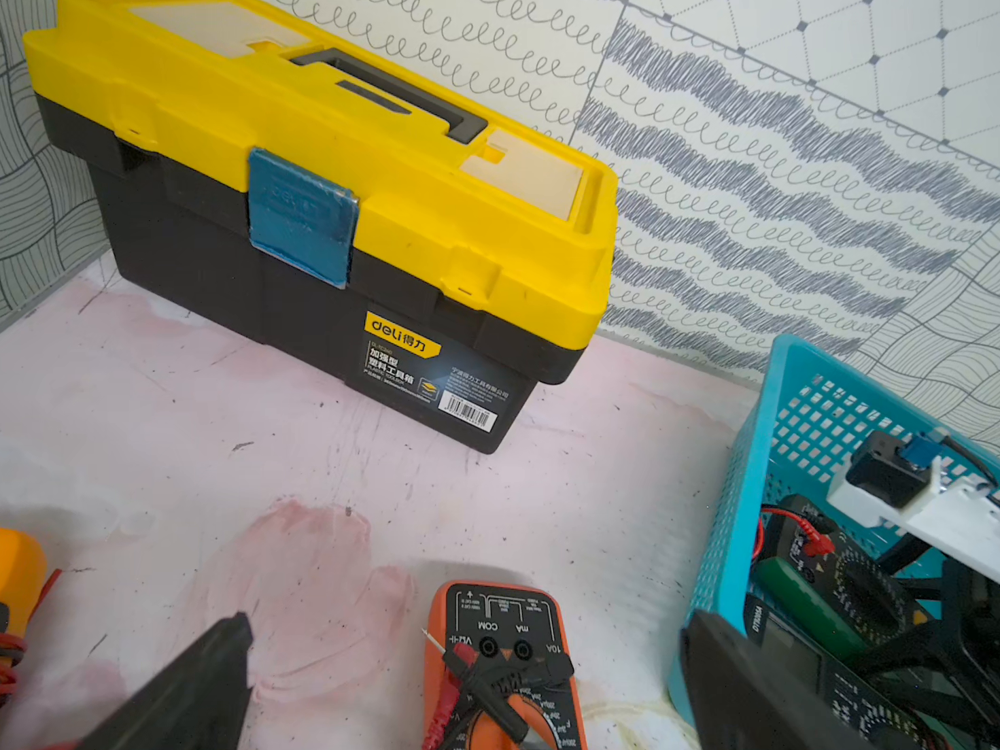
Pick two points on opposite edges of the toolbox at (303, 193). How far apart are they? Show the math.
Real size ≈ 34.4 cm
Endpoints: (28, 63), (594, 332)
Size in the image = √((594 − 28)² + (332 − 63)²) = 627 px
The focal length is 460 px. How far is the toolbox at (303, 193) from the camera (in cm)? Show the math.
Depth = focal length × real size ÷ size in the image = 460 × 34.4 ÷ 627 = 25.2 cm
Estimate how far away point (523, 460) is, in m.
0.373
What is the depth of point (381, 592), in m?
0.273
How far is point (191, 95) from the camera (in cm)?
25.0
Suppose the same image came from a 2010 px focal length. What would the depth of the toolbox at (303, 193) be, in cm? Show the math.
Depth = focal length × real size ÷ size in the image = 2010 × 34.4 ÷ 627 = 110.3 cm
